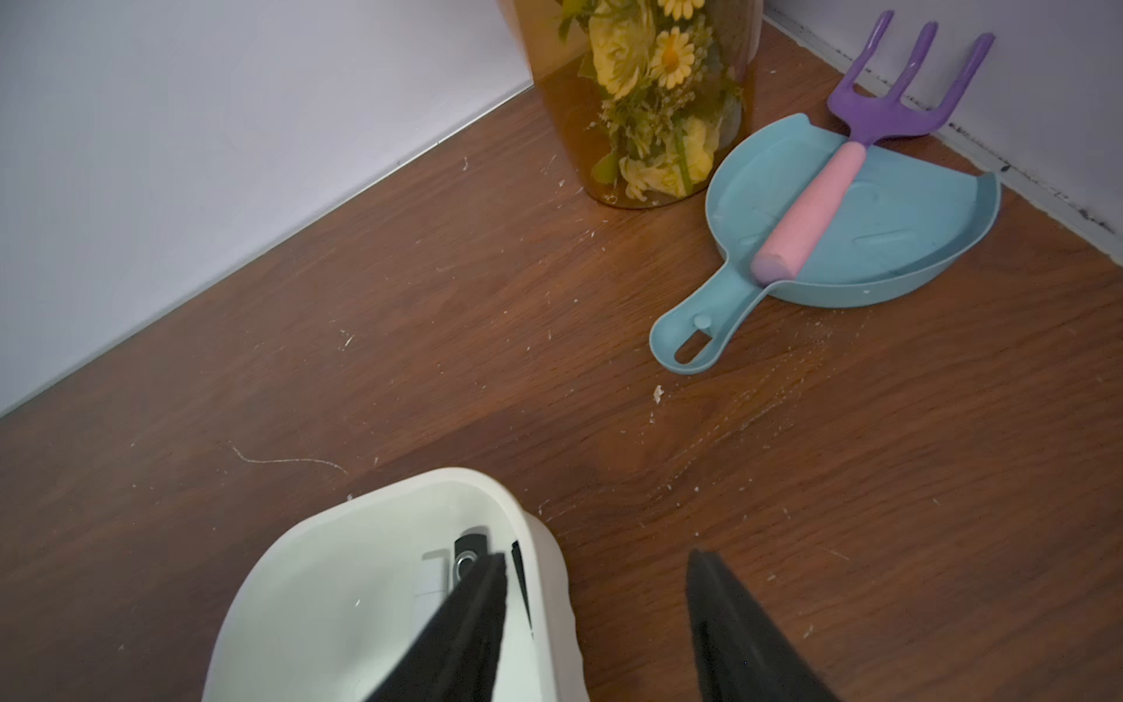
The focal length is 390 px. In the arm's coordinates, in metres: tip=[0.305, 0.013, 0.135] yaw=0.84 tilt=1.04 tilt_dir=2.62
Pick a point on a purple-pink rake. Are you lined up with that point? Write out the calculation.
Purple-pink rake: at (815, 212)
Where the gripper would land if lowered straight down: (667, 593)
Gap right in the picture: about 0.110 m
Gap up in the picture: about 0.181 m
Picture right, in the arm's axes = (cos(yaw), sin(yaw)) = (cos(0.84), sin(0.84)) = (0.667, 0.745)
Picture up, in the arm's axes = (-sin(yaw), cos(yaw)) = (-0.745, 0.667)
Move = gap right * picture right + gap up * picture up = 0.110 * (0.667, 0.745) + 0.181 * (-0.745, 0.667) = (-0.061, 0.203) m
Goal = tip + move = (0.305, 0.013) + (-0.061, 0.203) = (0.244, 0.216) m
Length of the move = sqrt((-0.061)^2 + 0.203^2) = 0.212 m
Lined up (within 0.02 m)? 0.212 >= 0.02, so no
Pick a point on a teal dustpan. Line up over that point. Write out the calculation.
Teal dustpan: at (899, 243)
Where the gripper would land if lowered straight down: (667, 593)
Gap right in the picture: about 0.153 m
Gap up in the picture: about 0.164 m
Picture right, in the arm's axes = (cos(yaw), sin(yaw)) = (cos(0.84), sin(0.84)) = (0.667, 0.745)
Picture up, in the arm's axes = (-sin(yaw), cos(yaw)) = (-0.745, 0.667)
Move = gap right * picture right + gap up * picture up = 0.153 * (0.667, 0.745) + 0.164 * (-0.745, 0.667) = (-0.020, 0.223) m
Goal = tip + move = (0.305, 0.013) + (-0.020, 0.223) = (0.285, 0.236) m
Length of the move = sqrt((-0.020)^2 + 0.223^2) = 0.224 m
Lined up before the move (within 0.02 m)? 0.224 >= 0.02, so no
